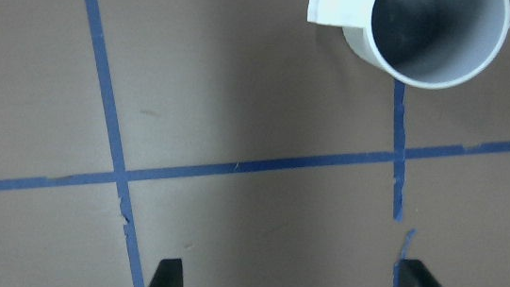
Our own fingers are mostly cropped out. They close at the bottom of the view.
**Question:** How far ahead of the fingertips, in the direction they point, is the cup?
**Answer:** Approximately 19.7 centimetres

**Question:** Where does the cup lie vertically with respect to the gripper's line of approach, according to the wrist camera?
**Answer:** 11.7 centimetres up

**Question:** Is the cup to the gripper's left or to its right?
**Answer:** Right

